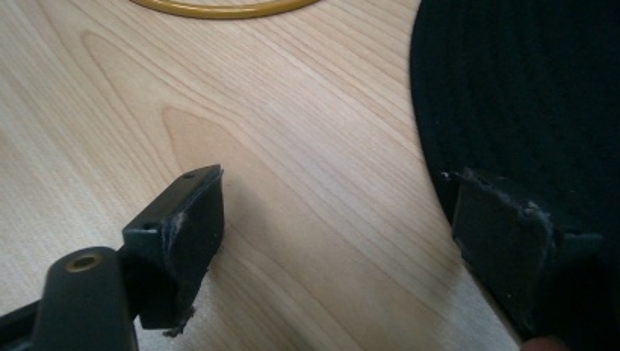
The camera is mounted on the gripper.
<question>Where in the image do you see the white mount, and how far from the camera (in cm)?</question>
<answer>white mount not found</answer>
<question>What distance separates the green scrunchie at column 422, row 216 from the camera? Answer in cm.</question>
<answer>not visible</answer>
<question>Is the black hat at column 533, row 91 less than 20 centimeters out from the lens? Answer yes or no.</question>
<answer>yes</answer>
